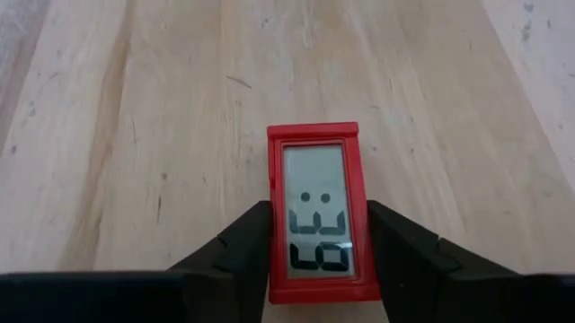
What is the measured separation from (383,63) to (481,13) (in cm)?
5.8

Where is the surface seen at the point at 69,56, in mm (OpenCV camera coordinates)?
(-95, -45, 124)

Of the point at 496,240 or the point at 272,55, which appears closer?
the point at 496,240

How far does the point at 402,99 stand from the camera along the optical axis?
12.1 cm

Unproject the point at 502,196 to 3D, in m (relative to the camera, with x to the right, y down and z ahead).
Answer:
(0.080, 0.013, 0.108)

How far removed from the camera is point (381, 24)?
5.25 inches

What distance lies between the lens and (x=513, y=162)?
113 mm

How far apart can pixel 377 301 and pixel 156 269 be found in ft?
0.245

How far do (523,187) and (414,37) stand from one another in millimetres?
77

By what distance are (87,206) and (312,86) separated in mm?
97

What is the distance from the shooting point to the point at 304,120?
117mm

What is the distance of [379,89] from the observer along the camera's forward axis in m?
0.122

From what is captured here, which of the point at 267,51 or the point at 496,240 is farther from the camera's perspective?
the point at 267,51

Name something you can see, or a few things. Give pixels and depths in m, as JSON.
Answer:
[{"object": "red timer", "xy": [314, 211], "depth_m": 0.095}]

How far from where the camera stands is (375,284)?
3.45 inches

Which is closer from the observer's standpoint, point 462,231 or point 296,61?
point 462,231

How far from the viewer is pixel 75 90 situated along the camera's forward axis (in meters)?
0.119

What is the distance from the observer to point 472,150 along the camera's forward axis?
0.114 m
